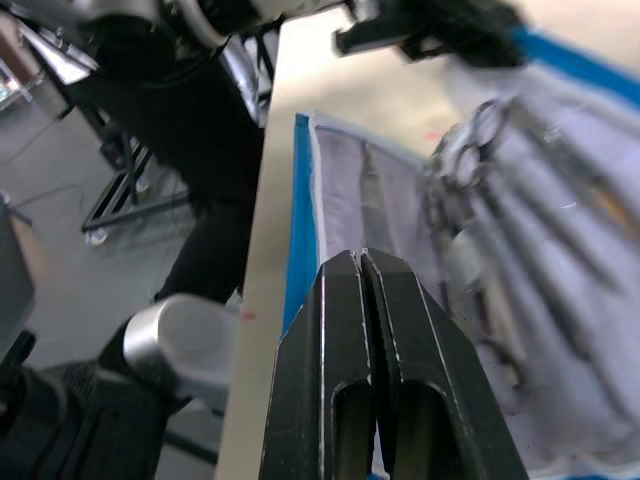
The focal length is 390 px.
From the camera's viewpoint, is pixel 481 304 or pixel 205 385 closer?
pixel 481 304

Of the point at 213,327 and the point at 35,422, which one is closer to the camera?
the point at 35,422

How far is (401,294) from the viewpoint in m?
0.070

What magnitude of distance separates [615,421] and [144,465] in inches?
11.39

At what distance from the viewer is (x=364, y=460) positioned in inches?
2.35

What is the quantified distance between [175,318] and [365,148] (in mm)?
252

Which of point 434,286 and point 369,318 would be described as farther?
point 434,286

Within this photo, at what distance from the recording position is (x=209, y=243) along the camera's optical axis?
2.719 ft

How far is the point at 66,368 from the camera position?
0.289 meters

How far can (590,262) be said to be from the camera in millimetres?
116

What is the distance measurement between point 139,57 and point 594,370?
32.4cm

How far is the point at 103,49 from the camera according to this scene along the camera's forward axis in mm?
274

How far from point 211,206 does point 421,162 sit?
28.67 inches

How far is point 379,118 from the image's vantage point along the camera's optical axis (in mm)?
300

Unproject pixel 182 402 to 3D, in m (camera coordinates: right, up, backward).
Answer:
(-0.121, -0.147, -0.342)

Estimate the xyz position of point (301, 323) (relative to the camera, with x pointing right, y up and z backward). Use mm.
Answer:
(-3, -15, -66)

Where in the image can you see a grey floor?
[60, 170]

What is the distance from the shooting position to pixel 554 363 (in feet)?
0.340
